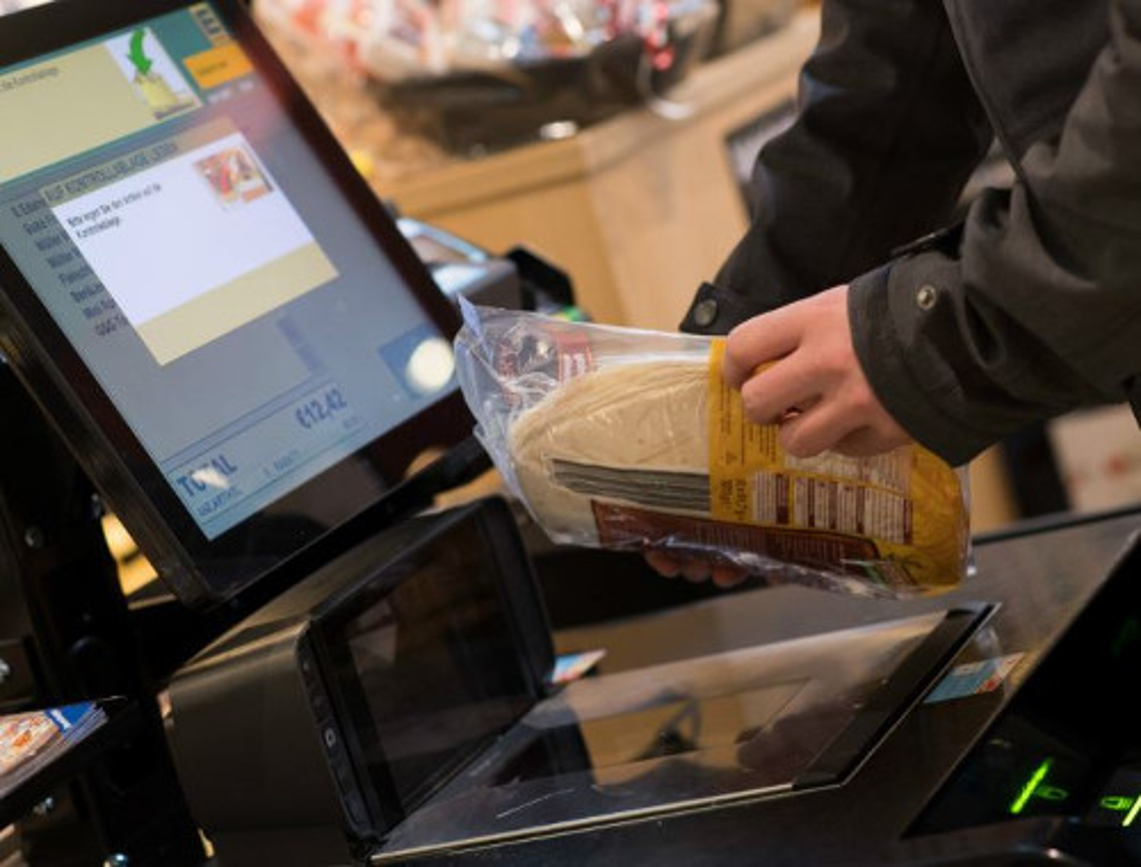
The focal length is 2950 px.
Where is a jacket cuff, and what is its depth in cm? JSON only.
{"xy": [904, 359], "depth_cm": 164.2}
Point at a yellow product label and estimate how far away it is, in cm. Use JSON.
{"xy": [838, 496], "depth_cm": 175.4}
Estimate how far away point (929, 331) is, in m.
1.64
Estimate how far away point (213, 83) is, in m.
1.98
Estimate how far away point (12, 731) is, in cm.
173.0
